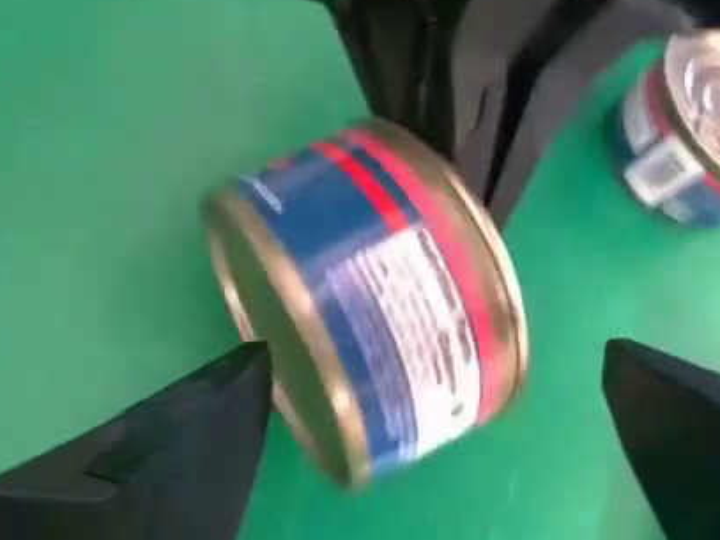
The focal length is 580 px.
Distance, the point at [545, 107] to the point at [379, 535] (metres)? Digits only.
0.127

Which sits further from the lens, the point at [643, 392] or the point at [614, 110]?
point at [614, 110]

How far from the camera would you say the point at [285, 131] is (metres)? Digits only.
0.212

